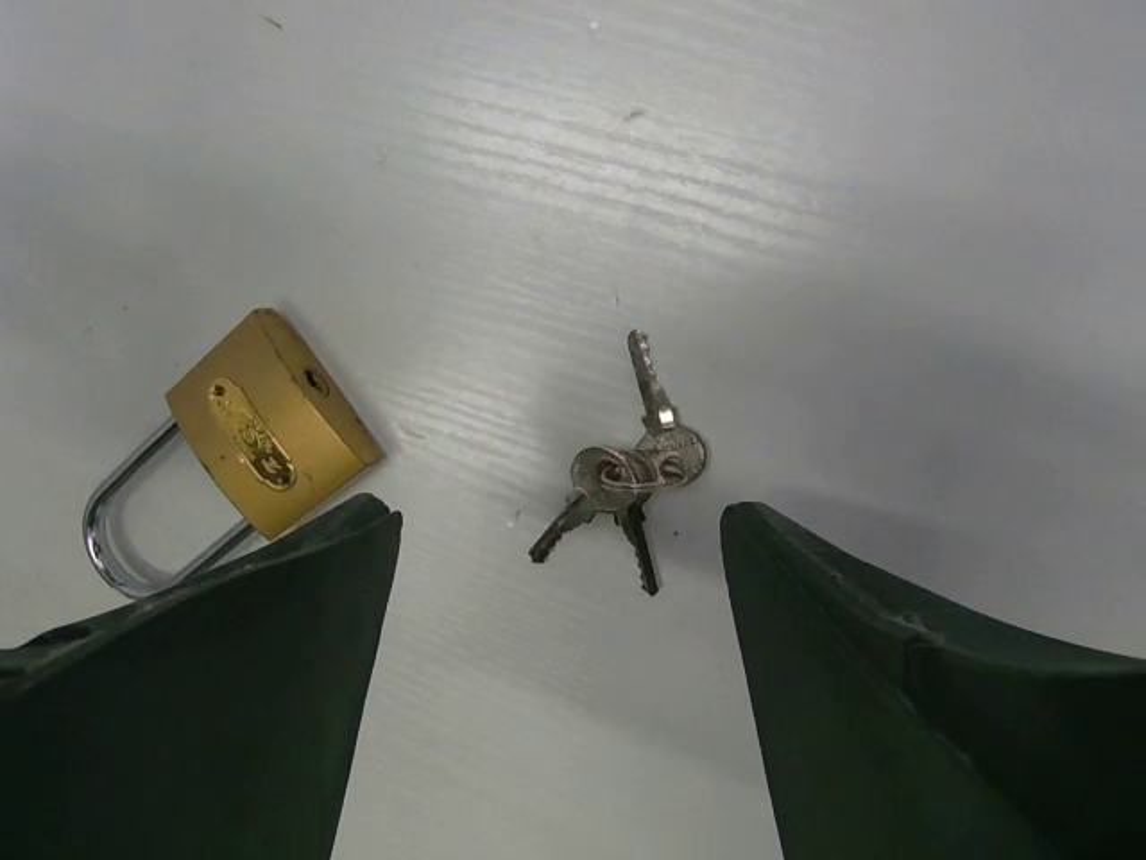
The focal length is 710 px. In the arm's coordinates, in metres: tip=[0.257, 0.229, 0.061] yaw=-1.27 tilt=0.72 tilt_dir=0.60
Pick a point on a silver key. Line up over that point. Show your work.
Silver key: at (674, 447)
Spot straight below the gripper: (602, 461)
Gap right in the picture ≈ 0.019 m
Gap up in the picture ≈ 0.005 m
Picture right, in the arm's axes = (cos(yaw), sin(yaw)) = (cos(-1.27), sin(-1.27)) = (0.296, -0.955)
Picture up, in the arm's axes = (-sin(yaw), cos(yaw)) = (0.955, 0.296)
Move = gap right * picture right + gap up * picture up = 0.019 * (0.296, -0.955) + 0.005 * (0.955, 0.296) = (0.010, -0.017) m
Target = tip + move = (0.257, 0.229) + (0.010, -0.017) = (0.267, 0.212) m
Length of the move = sqrt(0.010^2 + (-0.017)^2) = 0.01972 m
Lined up before moving (within 0.02 m)? 0.01972 < 0.02, so yes
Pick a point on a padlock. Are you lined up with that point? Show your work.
Padlock: at (276, 434)
Spot straight below the gripper: (602, 461)
Gap right in the picture ≈ -0.095 m
Gap up in the picture ≈ 0.004 m
Picture right, in the arm's axes = (cos(yaw), sin(yaw)) = (cos(-1.27), sin(-1.27)) = (0.296, -0.955)
Picture up, in the arm's axes = (-sin(yaw), cos(yaw)) = (0.955, 0.296)
Move = gap right * picture right + gap up * picture up = -0.095 * (0.296, -0.955) + 0.004 * (0.955, 0.296) = (-0.024, 0.092) m
Target = tip + move = (0.257, 0.229) + (-0.024, 0.092) = (0.233, 0.321) m
Length of the move = sqrt((-0.024)^2 + 0.092^2) = 0.095 m
Lined up (within 0.02 m)? 0.095 >= 0.02, so no
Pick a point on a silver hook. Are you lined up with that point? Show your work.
Silver hook: at (110, 565)
Spot straight below the gripper: (602, 461)
Gap right in the picture ≈ -0.176 m
Gap up in the picture ≈ -0.049 m
Picture right, in the arm's axes = (cos(yaw), sin(yaw)) = (cos(-1.27), sin(-1.27)) = (0.296, -0.955)
Picture up, in the arm's axes = (-sin(yaw), cos(yaw)) = (0.955, 0.296)
Move = gap right * picture right + gap up * picture up = -0.176 * (0.296, -0.955) + (-0.049) * (0.955, 0.296) = (-0.099, 0.154) m
Target = tip + move = (0.257, 0.229) + (-0.099, 0.154) = (0.158, 0.383) m
Length of the move = sqrt((-0.099)^2 + 0.154^2) = 0.183 m
Lined up (within 0.02 m)? 0.183 >= 0.02, so no
